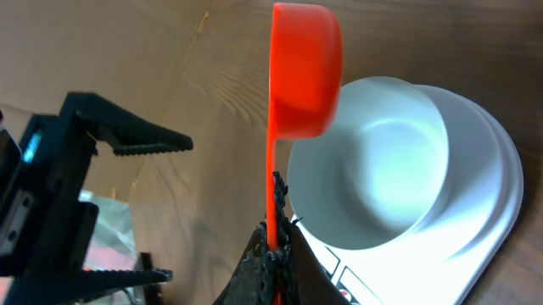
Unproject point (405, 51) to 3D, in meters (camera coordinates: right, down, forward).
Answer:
(0.137, -0.101, 0.275)

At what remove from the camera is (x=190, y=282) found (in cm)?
46.1

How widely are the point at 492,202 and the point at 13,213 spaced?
281mm

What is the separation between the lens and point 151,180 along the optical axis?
30.89 inches

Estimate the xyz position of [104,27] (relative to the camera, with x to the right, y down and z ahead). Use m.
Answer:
(-0.444, -0.335, 0.738)

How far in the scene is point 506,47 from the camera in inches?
8.21

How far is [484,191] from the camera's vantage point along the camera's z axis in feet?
0.53

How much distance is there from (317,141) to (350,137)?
29mm

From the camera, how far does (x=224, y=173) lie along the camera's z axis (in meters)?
0.48

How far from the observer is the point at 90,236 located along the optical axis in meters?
0.21

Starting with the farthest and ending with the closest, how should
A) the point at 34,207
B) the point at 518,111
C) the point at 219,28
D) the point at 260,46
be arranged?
1. the point at 219,28
2. the point at 260,46
3. the point at 518,111
4. the point at 34,207

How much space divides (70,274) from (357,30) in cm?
35.9

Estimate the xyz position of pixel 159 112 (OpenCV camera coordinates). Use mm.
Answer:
(-354, -125, 886)

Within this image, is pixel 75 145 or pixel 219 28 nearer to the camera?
pixel 75 145

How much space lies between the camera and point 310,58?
0.11 metres

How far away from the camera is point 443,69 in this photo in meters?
0.24

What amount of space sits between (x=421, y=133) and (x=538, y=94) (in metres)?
0.08

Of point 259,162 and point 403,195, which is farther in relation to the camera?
point 259,162

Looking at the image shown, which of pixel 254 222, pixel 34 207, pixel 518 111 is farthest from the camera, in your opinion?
pixel 254 222

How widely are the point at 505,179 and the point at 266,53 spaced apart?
0.41 metres

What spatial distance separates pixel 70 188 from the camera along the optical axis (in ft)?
0.63

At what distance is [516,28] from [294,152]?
0.19 meters

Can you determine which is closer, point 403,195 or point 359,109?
point 403,195
